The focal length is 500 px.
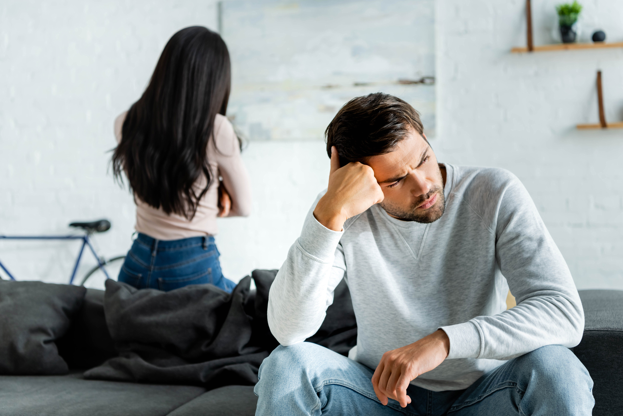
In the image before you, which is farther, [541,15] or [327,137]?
[541,15]

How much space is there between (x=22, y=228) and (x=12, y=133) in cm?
64

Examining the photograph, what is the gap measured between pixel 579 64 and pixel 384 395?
7.66ft

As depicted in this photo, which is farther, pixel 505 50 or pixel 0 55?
pixel 0 55

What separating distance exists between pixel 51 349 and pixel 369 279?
1222 millimetres

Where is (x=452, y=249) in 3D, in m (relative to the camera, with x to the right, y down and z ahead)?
(0.35, 0.10, 1.25)

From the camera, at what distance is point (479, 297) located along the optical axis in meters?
1.21

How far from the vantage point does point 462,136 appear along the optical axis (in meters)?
2.78

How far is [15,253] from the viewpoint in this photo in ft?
11.2

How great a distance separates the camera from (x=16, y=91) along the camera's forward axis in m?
3.33

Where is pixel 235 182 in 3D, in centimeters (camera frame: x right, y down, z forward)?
(-28, -9, 182)

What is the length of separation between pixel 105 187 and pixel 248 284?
1912mm

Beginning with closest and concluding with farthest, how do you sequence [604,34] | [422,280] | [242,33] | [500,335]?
[500,335] → [422,280] → [604,34] → [242,33]

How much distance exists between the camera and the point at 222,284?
1882mm

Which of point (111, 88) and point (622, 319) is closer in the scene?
point (622, 319)

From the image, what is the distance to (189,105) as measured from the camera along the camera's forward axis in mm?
1708

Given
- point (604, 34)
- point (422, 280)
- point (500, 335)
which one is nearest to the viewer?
point (500, 335)

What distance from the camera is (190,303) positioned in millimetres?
1682

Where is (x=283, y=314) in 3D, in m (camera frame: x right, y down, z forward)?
(-0.06, 0.24, 1.14)

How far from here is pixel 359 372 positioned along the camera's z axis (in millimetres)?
1189

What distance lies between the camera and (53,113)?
330cm

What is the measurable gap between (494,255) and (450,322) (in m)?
0.20

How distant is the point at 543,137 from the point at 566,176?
24 cm
